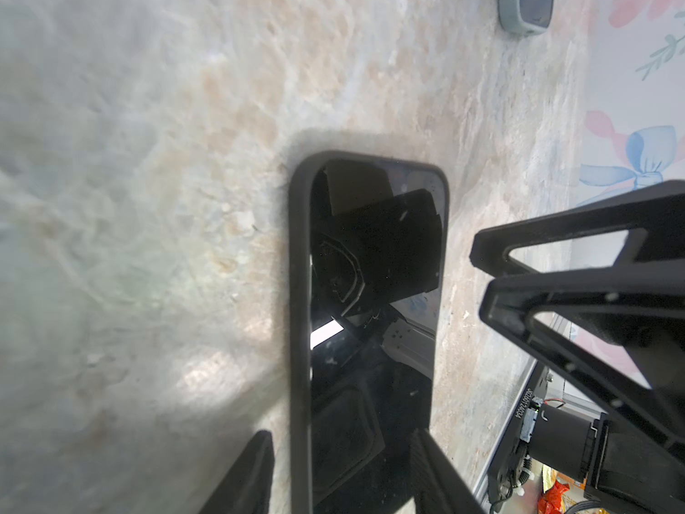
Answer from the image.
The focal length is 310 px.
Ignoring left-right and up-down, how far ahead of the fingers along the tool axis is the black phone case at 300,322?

0.019 metres.

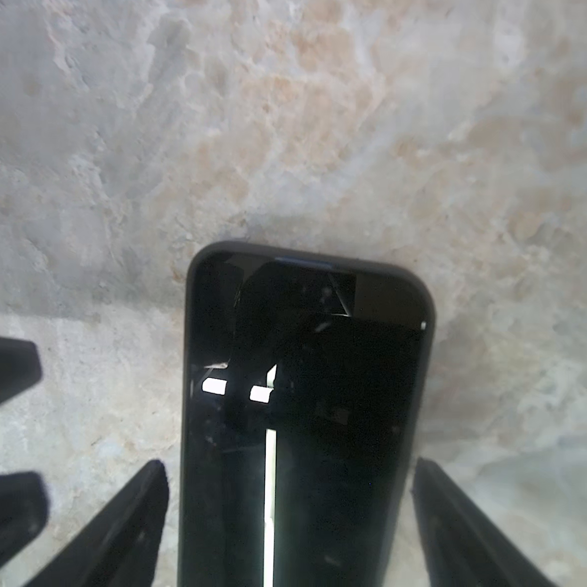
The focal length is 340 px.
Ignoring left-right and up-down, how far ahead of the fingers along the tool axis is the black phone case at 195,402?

0.030 metres.

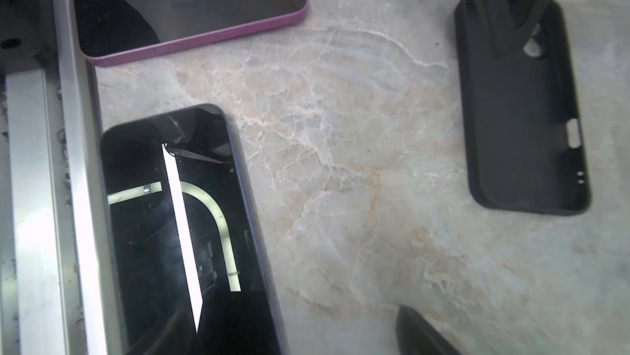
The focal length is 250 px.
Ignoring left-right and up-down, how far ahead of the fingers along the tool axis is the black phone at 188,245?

0.046 metres.

